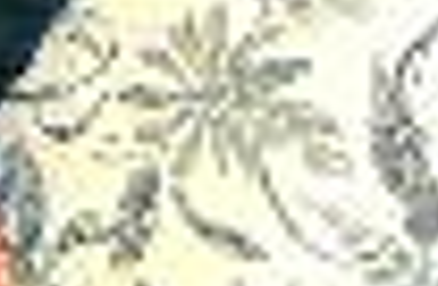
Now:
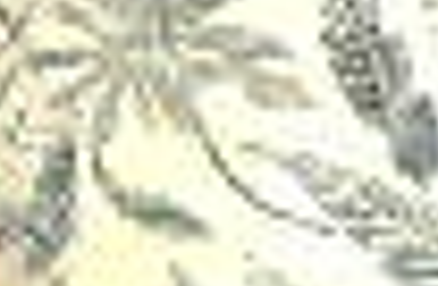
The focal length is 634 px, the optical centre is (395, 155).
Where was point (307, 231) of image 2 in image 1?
[337, 267]
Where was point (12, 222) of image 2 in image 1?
[99, 227]
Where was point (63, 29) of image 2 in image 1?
[150, 71]
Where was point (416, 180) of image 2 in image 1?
[420, 242]
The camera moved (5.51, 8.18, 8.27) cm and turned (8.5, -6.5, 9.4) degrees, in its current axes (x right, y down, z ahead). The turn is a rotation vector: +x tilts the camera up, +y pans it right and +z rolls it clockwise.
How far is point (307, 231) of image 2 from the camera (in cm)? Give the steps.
Same point in image 1: (337, 267)
Lens distortion: small
Corrected for the turn = (337, 267) rotated by (-8.5, 6.5, -9.4) degrees = (436, 369)
Disparity in y = 369 − 231 = 138 px
Pixels from centre = 369 − 155 = 214 px
Depth = (focal length × move down − pixels from centre × move ahead) / disparity = (634 × 8.18 − 214 × 8.27) / 138 = (5186.12 − 1769.78) / 138 = 3416.34 / 138 = 24.8 cm
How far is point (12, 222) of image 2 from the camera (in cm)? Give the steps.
Same point in image 1: (99, 227)
Lens distortion: too large to triangulate
Depth ≈ 25.2 cm
